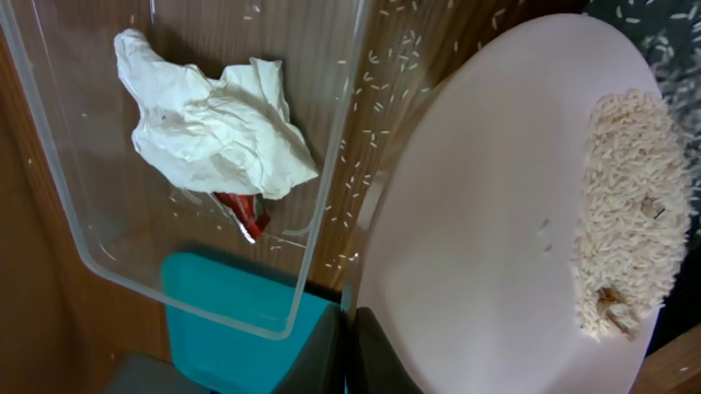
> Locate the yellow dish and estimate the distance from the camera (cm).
The camera can't see the yellow dish from here.
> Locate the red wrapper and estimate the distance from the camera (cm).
[243, 211], 30.6 centimeters
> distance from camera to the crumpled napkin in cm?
approximately 26.5 centimeters
